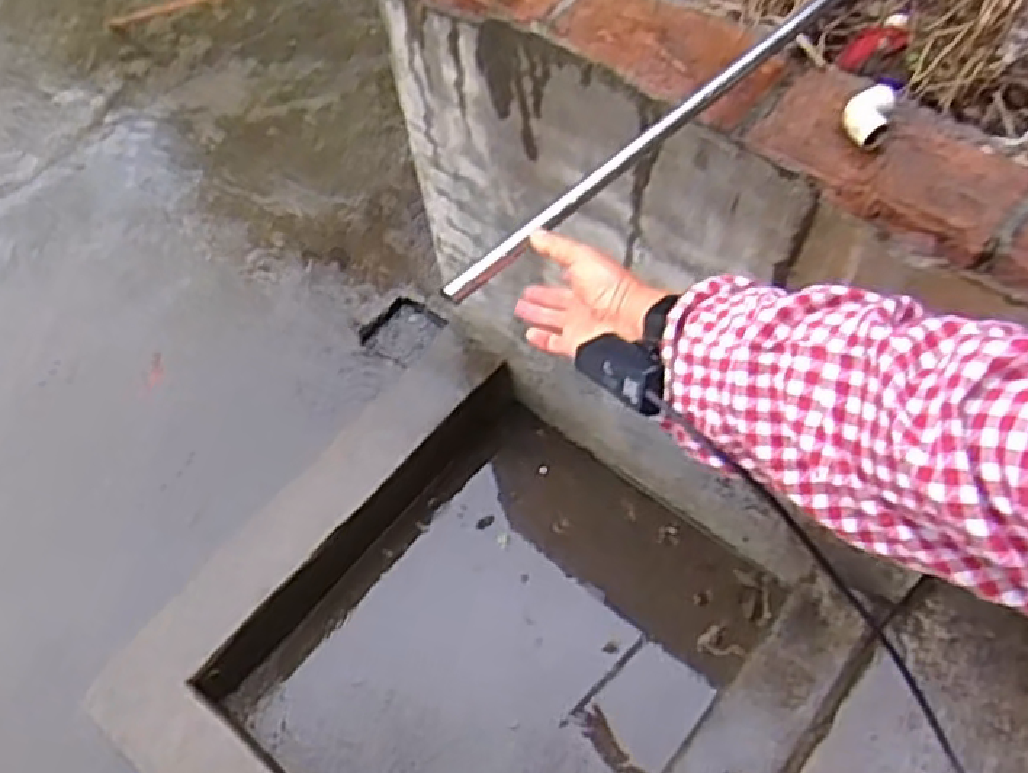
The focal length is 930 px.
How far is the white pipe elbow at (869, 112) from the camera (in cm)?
85.5
